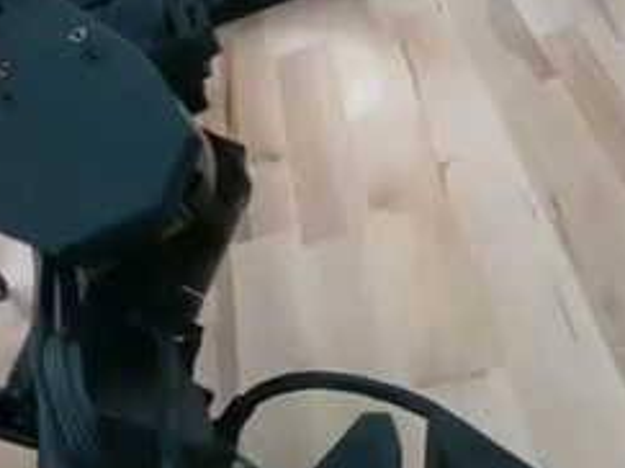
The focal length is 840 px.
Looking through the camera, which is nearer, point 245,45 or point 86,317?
point 86,317

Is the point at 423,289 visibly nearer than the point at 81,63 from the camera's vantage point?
No

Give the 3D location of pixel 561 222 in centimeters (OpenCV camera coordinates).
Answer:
(13.2, -0.6, 43.8)

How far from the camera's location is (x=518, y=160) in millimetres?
483

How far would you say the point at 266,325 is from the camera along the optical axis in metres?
0.45

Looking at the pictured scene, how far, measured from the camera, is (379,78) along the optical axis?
23.21 inches

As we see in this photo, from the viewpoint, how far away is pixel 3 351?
20.07 inches

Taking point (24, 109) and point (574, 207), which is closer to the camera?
point (24, 109)

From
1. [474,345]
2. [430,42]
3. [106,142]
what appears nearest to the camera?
[106,142]

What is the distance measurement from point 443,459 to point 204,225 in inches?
8.24

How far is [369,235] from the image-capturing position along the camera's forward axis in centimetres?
47.8

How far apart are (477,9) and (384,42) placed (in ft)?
0.23

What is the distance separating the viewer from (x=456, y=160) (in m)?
0.50

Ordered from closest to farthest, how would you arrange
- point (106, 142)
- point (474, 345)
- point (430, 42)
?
point (106, 142) < point (474, 345) < point (430, 42)

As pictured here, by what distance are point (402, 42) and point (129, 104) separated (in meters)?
0.40

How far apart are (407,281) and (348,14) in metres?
0.30

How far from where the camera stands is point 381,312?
434 mm

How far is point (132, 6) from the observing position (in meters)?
0.32

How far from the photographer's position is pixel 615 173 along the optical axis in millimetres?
451

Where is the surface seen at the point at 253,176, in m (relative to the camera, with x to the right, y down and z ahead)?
(-0.038, -0.037, 0.553)

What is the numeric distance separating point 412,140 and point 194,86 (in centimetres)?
24.0

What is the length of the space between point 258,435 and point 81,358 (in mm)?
150

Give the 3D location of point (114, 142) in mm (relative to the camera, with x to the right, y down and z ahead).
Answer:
(-56, -26, 242)
